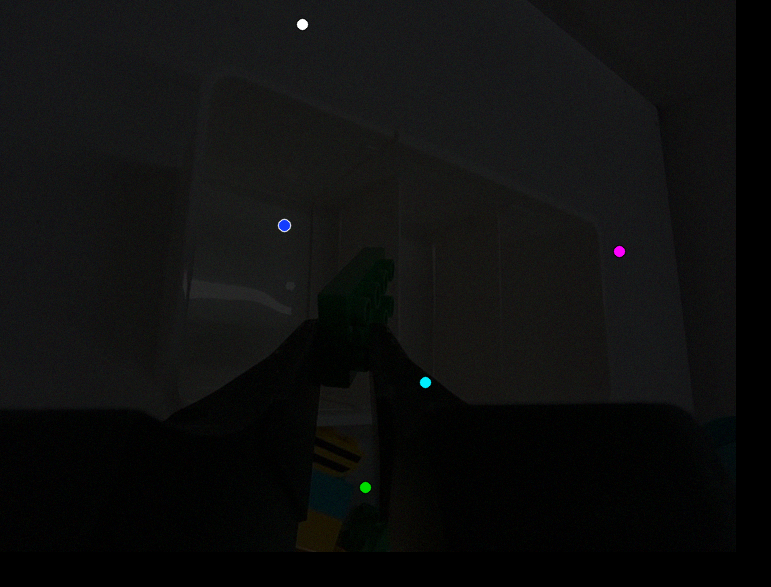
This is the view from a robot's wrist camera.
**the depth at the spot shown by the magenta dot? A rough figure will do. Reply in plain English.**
22 in.

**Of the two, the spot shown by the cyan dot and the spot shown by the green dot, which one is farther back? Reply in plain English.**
That's the spot shown by the green dot.

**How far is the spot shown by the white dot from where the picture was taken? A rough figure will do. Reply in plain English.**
Roughly 13 in from the viewpoint.

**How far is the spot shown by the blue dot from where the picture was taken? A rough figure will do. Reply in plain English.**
Roughly 11 in from the viewpoint.

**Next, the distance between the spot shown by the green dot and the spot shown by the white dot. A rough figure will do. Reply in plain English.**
It comes to 13 in.

